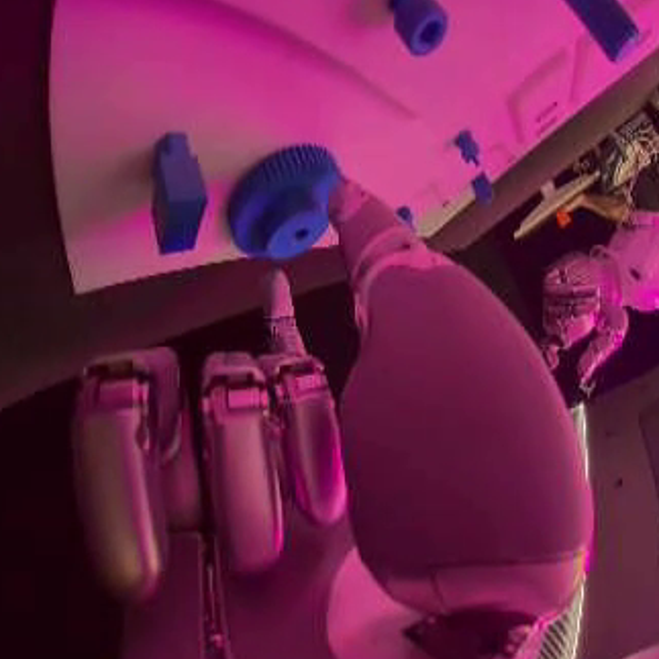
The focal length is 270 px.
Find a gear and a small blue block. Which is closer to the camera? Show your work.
Gear: pixel (288, 203), depth ~ 11.1 cm
Small blue block: pixel (180, 190), depth ~ 6.3 cm
Comparison: 6.3 < 11.1
Closer to the camera: small blue block
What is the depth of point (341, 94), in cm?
9.4
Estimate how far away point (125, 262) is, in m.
0.10
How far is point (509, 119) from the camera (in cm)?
17.4
